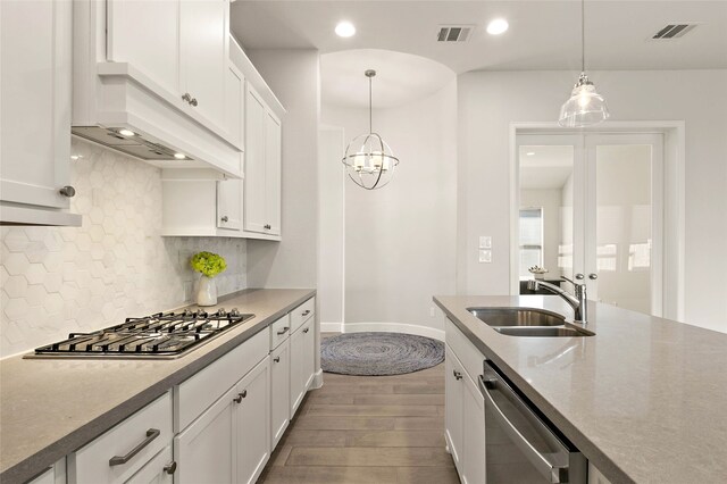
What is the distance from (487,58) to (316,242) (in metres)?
2.34

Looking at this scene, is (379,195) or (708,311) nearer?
(708,311)

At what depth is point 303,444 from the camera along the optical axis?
259 centimetres

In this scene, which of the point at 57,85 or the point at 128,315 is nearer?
the point at 57,85

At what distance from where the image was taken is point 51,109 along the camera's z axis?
42.5 inches

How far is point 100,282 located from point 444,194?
4.12 metres

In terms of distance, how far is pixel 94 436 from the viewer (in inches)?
33.9

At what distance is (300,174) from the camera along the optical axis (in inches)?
141

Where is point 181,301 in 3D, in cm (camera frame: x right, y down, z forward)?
(-107, 35, 242)

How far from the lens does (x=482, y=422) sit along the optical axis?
5.03 feet

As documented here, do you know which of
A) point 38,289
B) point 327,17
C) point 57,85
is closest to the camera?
point 57,85

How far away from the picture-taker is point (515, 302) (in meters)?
2.45

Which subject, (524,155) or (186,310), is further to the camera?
(524,155)

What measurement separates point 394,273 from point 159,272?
12.8 feet

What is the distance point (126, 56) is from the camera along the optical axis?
128 cm

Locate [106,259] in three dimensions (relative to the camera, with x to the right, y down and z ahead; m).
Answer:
(-1.10, 0.08, 1.76)

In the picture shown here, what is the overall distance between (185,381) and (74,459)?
445 millimetres

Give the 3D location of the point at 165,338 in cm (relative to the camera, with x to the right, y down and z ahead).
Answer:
(-72, 35, 150)

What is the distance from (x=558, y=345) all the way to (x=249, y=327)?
123 cm

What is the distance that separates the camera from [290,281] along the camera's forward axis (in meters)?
3.53

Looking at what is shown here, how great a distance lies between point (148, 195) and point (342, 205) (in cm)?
386

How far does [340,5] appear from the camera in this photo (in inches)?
117

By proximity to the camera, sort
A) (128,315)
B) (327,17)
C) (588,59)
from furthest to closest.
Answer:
1. (588,59)
2. (327,17)
3. (128,315)
